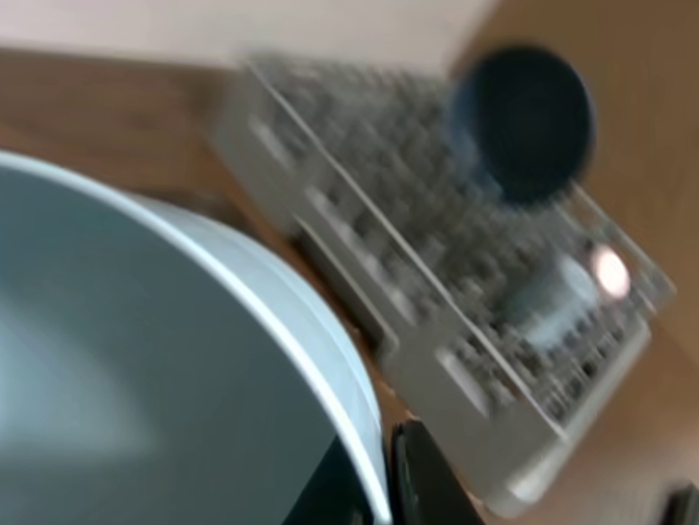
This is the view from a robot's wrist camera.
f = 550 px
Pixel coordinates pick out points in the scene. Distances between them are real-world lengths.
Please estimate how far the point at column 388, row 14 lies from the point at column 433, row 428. 0.632 metres
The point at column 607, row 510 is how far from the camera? 0.521 metres
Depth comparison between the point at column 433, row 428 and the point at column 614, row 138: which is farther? The point at column 614, row 138
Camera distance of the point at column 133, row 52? 0.608 metres
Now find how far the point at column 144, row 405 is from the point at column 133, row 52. 0.571 metres
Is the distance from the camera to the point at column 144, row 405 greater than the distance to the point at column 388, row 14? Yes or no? No
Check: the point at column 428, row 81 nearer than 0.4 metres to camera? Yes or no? No
